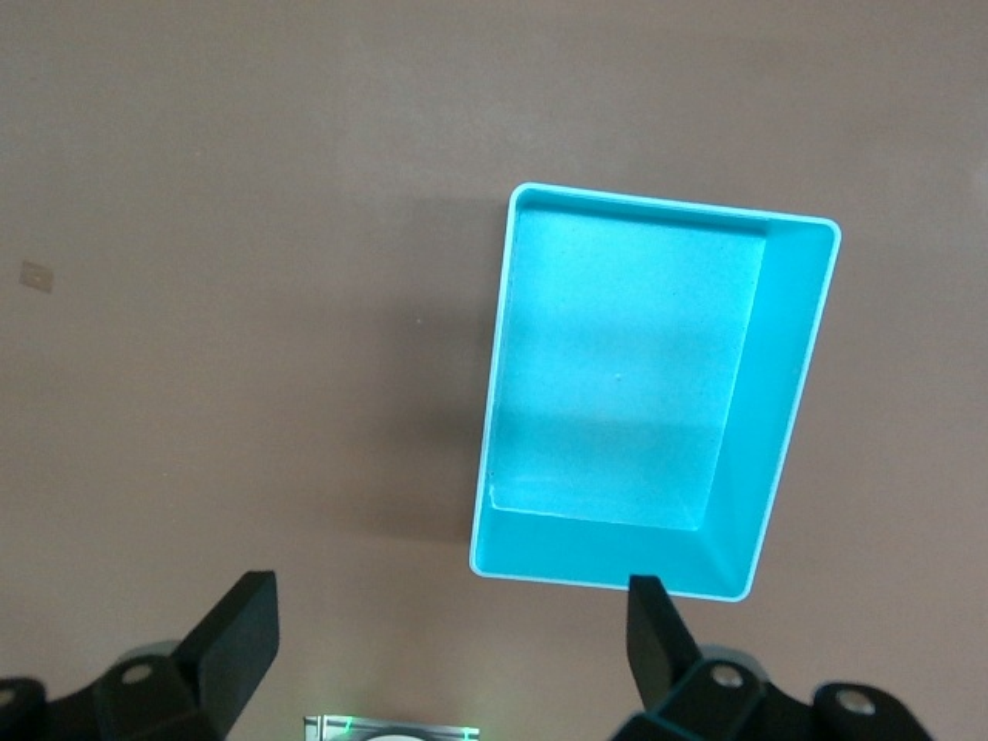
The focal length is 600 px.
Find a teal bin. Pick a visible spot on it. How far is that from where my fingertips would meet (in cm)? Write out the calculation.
Where the fingertips would meet: pixel (458, 590), depth ≈ 16.4 cm
Teal bin: pixel (659, 320), depth ≈ 54.6 cm
Ahead = object depth - fingertip depth = 54.6 - 16.4 = 38.2 cm
Right of the fingertips ≈ 15.9 cm
Down from the fingertips ≈ -10.8 cm
Total distance = sqrt(ahead^2 + right^2 + down^2) = sqrt(38.2^2 + 15.9^2 + (-10.8)^2) = 42.8 cm
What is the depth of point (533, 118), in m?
0.50
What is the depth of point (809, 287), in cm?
45.2
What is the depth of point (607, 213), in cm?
51.9
